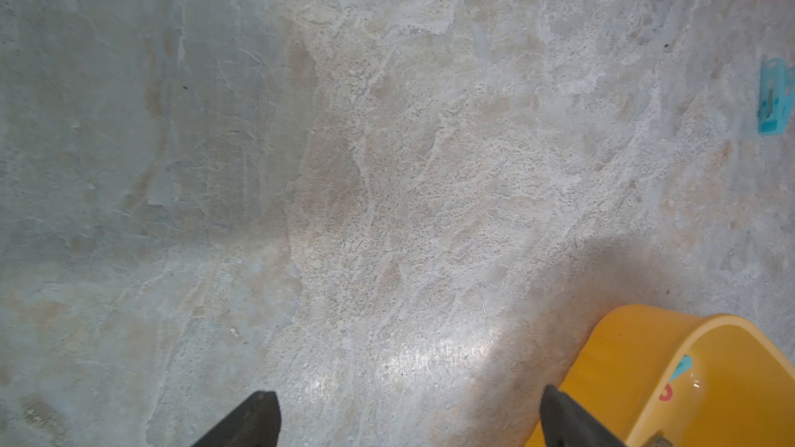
Question: How do I reposition the tool tip sideways and up or down so it's aimed at the teal clothespin near (772, 102)?
Answer: Right: 31.4 cm / up: 6.1 cm

Question: How much further along its pointing direction must the tool tip go to reach the level of the teal clothespin near (772, 102)?
Answer: Roughly 21.9 cm

